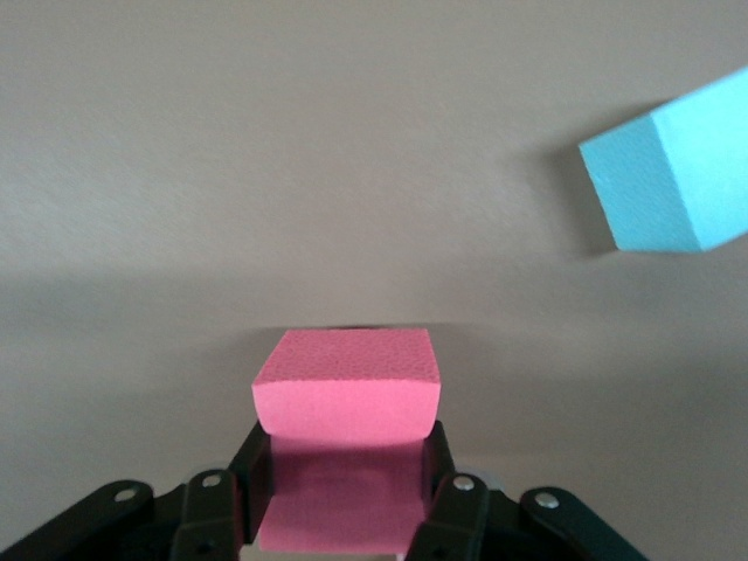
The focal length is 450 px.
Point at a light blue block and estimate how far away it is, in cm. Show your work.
Pixel: (669, 170)
Edge pixels: (660, 107), (720, 243)
Size in the image = sqrt((720 - 660)**2 + (243 - 107)**2) = 149 px
Actual size ~ 5.7 cm
Distance = focal length * actual size / size in the image = 450 * 5.7 / 149 = 17.2 cm
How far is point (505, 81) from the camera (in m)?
0.220
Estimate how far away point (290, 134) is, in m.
0.217
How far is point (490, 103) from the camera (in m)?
0.220
